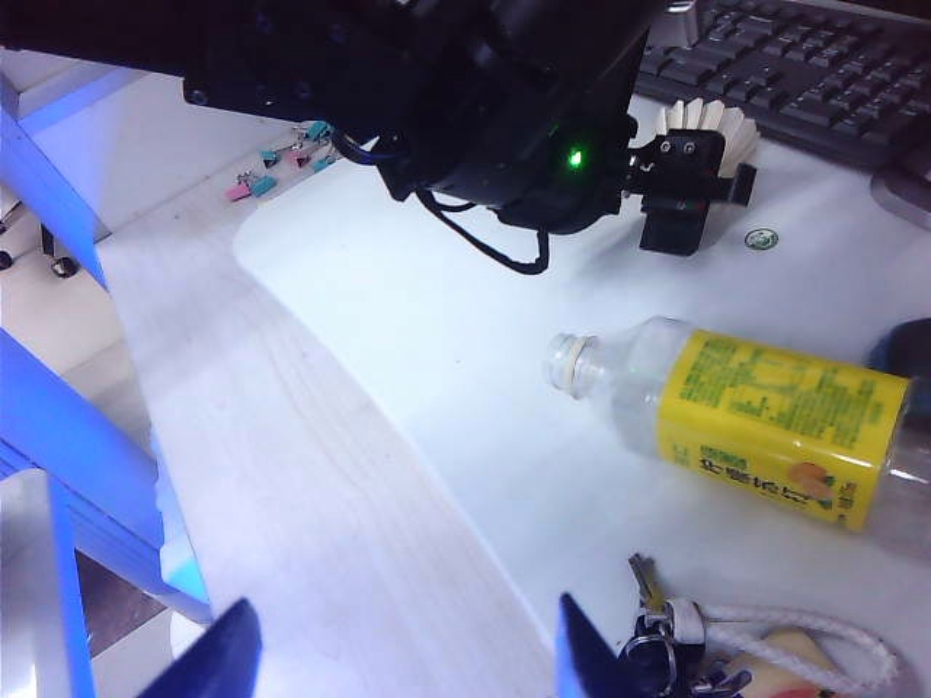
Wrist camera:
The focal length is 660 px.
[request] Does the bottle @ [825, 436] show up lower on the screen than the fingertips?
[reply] No.
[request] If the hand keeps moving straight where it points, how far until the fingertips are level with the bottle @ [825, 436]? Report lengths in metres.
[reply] 0.135 m from the fingertips.
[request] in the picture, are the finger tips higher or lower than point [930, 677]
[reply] In the picture, the finger tips appear higher than point [930, 677].
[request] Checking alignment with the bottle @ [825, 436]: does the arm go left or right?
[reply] Right.
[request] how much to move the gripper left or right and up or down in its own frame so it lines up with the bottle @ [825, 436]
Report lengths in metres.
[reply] Shift 0.138 m to the right and 0.077 m down.
